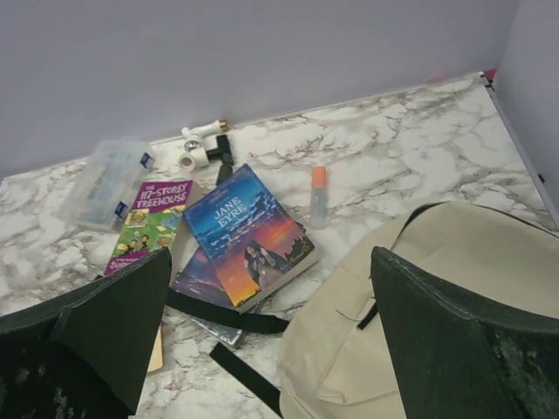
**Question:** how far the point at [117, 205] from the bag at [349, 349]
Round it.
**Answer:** about 49 cm

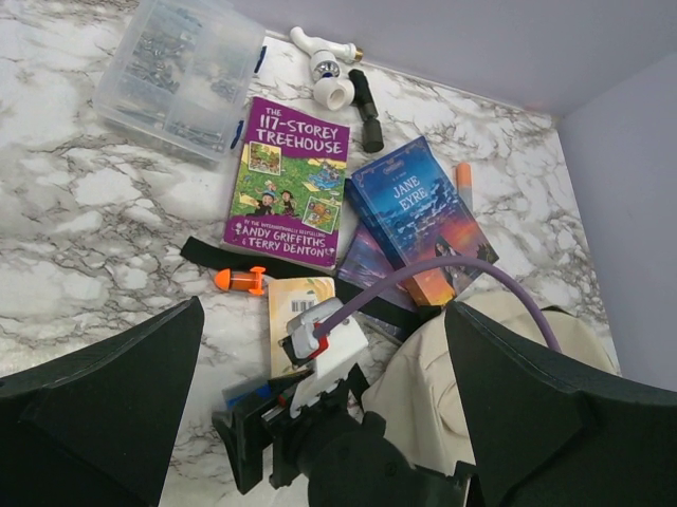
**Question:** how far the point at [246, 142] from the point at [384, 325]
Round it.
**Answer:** about 28 cm

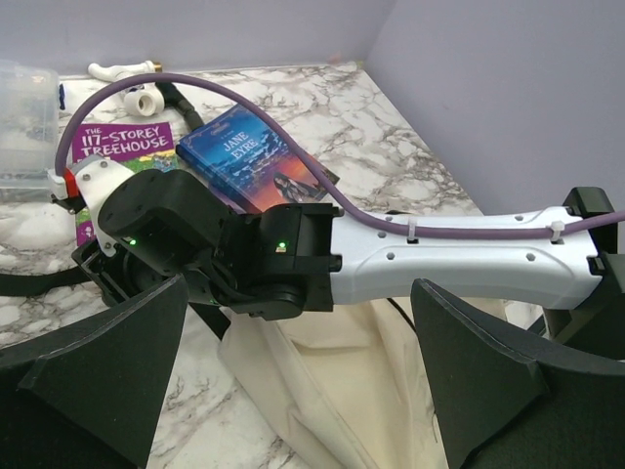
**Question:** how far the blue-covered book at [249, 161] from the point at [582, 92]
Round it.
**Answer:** about 59 cm

